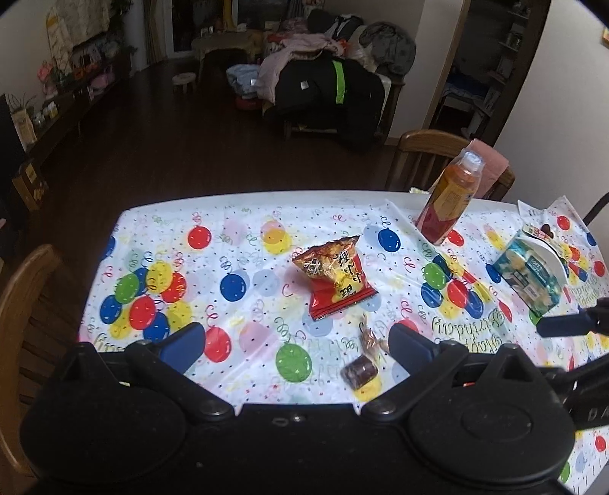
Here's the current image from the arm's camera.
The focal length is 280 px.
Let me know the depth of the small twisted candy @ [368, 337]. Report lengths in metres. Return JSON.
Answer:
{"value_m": 0.358}
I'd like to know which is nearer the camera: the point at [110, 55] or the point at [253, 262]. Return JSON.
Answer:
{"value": "point at [253, 262]"}
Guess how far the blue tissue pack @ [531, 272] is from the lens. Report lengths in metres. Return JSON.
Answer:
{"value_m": 0.396}
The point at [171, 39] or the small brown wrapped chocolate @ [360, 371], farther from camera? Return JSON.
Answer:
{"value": "point at [171, 39]"}
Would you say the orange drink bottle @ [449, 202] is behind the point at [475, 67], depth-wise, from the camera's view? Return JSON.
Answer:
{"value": false}
